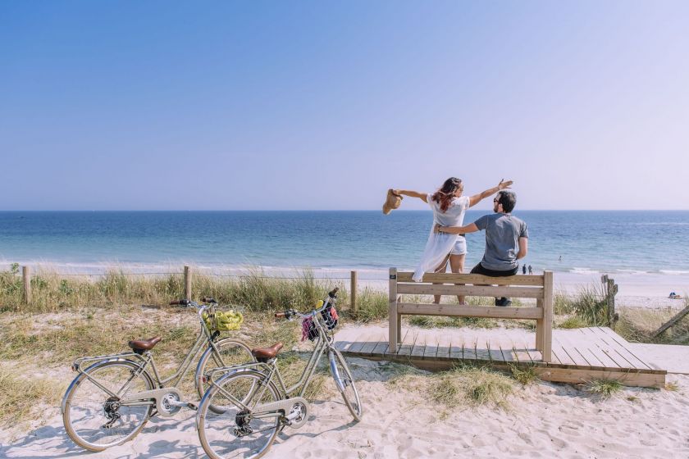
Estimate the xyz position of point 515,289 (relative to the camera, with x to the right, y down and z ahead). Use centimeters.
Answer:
(192, 68, 511)

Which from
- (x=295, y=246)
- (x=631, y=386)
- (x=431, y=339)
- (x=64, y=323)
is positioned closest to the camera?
(x=631, y=386)

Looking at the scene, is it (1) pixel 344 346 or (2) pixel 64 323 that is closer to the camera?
(1) pixel 344 346

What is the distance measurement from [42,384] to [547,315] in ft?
17.8

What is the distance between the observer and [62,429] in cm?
398

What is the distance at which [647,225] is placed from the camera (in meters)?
74.6

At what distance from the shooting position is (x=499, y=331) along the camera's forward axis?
6.71m

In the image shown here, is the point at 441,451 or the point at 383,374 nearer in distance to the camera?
the point at 441,451

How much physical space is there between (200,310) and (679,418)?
15.1 feet

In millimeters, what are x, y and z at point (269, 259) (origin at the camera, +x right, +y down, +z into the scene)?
(-5000, 1995, 30250)

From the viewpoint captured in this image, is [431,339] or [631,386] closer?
[631,386]

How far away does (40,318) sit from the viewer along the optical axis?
7.86 meters

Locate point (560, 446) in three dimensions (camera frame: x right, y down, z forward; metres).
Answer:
(1.79, 1.80, 3.76)

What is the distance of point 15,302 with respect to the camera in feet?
27.9

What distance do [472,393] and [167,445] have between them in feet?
9.52

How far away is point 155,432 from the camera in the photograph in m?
3.92

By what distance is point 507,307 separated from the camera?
5094mm

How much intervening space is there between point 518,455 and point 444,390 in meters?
1.17

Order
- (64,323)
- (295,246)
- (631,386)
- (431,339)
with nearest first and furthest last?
(631,386) → (431,339) → (64,323) → (295,246)

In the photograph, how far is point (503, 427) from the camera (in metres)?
4.07

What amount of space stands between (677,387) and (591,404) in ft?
4.15

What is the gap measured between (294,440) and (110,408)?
150 cm

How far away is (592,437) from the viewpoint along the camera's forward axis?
3.92 m
